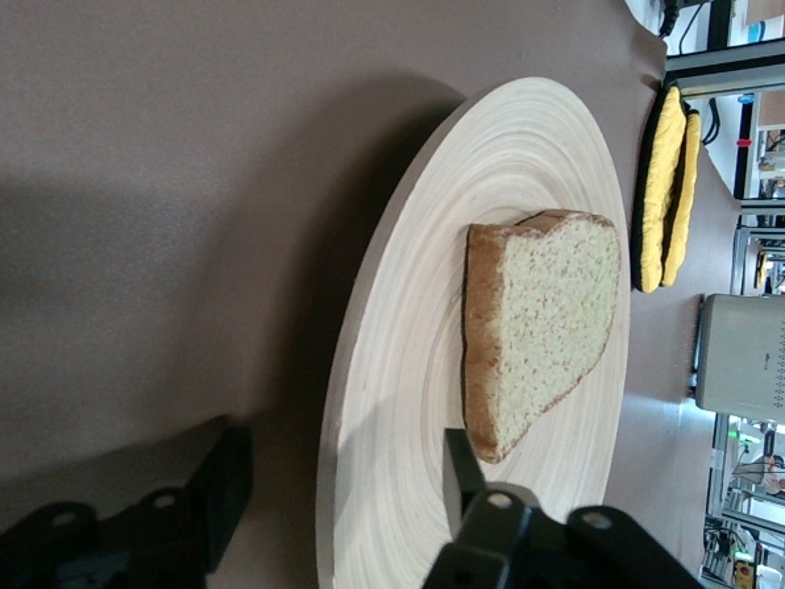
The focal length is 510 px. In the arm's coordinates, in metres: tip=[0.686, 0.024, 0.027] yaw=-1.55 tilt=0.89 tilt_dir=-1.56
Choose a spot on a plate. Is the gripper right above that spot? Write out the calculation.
Plate: at (522, 150)
Going straight down, the gripper lands at: (346, 471)
Gap right in the image ≈ 0.125 m
Gap up in the image ≈ 0.114 m
Image right, in the arm's axes = (cos(yaw), sin(yaw)) = (cos(-1.55), sin(-1.55)) = (0.021, -1.000)
Image up, in the arm's axes = (-sin(yaw), cos(yaw)) = (1.000, 0.021)
Move = gap right × image right + gap up × image up = 0.125 × (0.021, -1.000) + 0.114 × (1.000, 0.021) = (0.117, -0.123) m
Goal = tip + move = (0.686, 0.024) + (0.117, -0.123) = (0.803, -0.099) m
Distance to move = √(0.117² + (-0.123)²) = 0.170 m
Lined up (within 0.02 m)? 0.170 ≥ 0.02, so no
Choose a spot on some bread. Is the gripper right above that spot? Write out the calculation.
Bread: at (541, 278)
Going straight down, the gripper lands at: (346, 471)
Gap right in the image ≈ 0.140 m
Gap up in the image ≈ 0.050 m
Image right, in the arm's axes = (cos(yaw), sin(yaw)) = (cos(-1.55), sin(-1.55)) = (0.021, -1.000)
Image up, in the arm's axes = (-sin(yaw), cos(yaw)) = (1.000, 0.021)
Move = gap right × image right + gap up × image up = 0.140 × (0.021, -1.000) + 0.050 × (1.000, 0.021) = (0.053, -0.139) m
Goal = tip + move = (0.686, 0.024) + (0.053, -0.139) = (0.739, -0.115) m
Distance to move = √(0.053² + (-0.139)²) = 0.149 m
Lined up (within 0.02 m)? 0.149 ≥ 0.02, so no
